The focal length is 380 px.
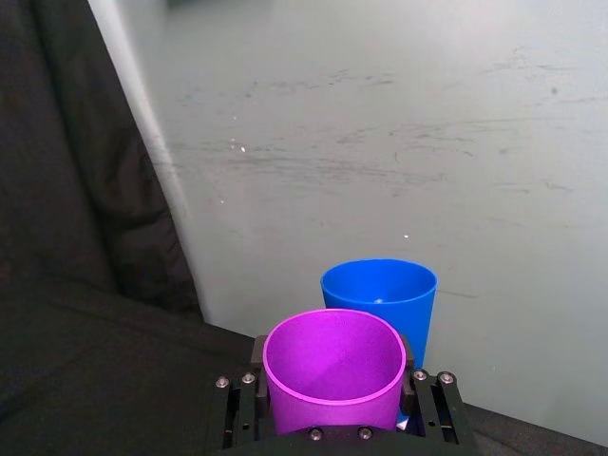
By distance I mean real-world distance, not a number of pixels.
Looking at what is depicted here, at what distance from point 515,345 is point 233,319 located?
63.2 cm

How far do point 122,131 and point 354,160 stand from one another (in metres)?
0.51

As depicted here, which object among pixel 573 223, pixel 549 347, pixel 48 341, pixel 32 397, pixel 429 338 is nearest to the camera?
pixel 32 397

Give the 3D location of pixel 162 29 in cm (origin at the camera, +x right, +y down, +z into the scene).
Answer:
(-27.3, -38.8, 72.3)

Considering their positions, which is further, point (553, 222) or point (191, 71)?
point (191, 71)

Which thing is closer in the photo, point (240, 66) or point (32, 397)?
point (32, 397)

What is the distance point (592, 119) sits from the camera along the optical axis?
0.42 metres

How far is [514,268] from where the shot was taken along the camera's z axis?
528 mm

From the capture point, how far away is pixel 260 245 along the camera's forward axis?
2.611 ft

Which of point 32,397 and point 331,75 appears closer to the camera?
point 32,397

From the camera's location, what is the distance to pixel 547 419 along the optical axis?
58.7 cm

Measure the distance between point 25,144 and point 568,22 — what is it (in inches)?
32.72

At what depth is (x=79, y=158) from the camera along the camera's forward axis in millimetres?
731

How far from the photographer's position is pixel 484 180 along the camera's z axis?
50.8cm

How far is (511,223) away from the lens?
1.668 ft

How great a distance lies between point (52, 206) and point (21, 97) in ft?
0.65

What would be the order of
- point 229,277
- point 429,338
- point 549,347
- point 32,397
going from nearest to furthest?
1. point 32,397
2. point 549,347
3. point 429,338
4. point 229,277

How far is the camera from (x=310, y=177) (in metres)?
0.66

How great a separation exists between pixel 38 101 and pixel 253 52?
39.8cm

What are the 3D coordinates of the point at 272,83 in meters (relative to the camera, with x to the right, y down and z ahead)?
(-0.053, -0.248, 0.636)

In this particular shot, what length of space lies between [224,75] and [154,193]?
324 mm

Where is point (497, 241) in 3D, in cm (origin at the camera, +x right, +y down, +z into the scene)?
(27.5, 1.9, 52.8)

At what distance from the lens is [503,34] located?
0.44 meters
